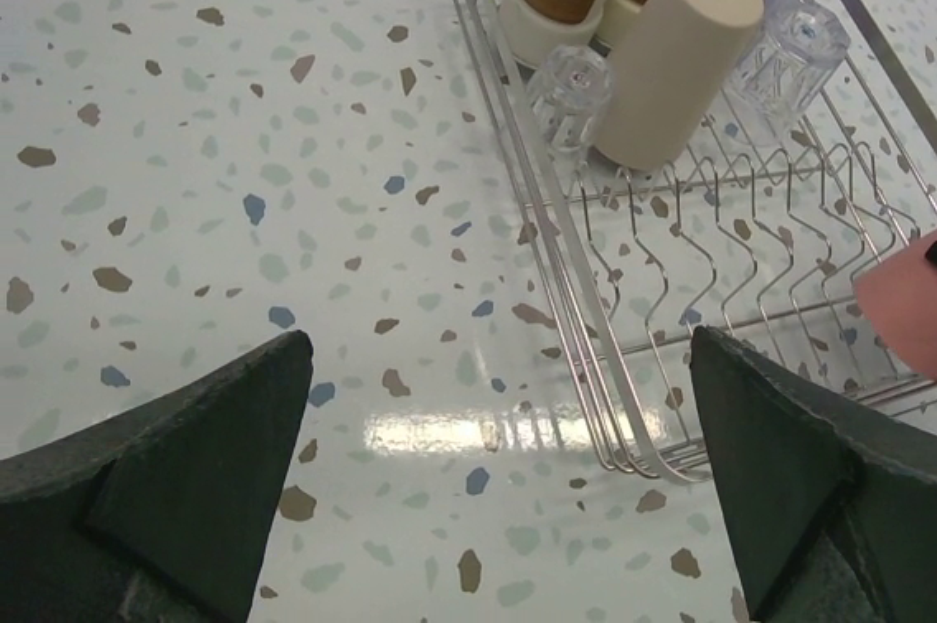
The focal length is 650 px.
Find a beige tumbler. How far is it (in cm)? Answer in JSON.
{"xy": [690, 33], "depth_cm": 37.1}
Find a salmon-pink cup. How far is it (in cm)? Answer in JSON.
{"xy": [926, 313], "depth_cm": 37.1}
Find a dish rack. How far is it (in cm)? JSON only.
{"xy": [746, 239], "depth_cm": 50.1}
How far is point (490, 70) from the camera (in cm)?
50.1
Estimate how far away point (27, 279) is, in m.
0.341
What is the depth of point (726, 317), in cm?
46.0
